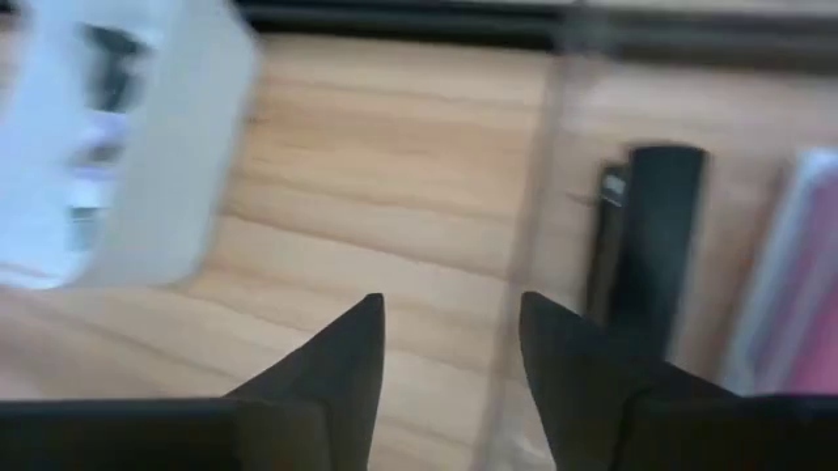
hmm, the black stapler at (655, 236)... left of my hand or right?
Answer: Right
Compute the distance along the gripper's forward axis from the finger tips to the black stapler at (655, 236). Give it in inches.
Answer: 2.3in
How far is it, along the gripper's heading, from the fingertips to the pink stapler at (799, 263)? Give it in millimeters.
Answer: 59mm
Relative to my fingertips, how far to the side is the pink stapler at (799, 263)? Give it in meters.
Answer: Right: 0.143m
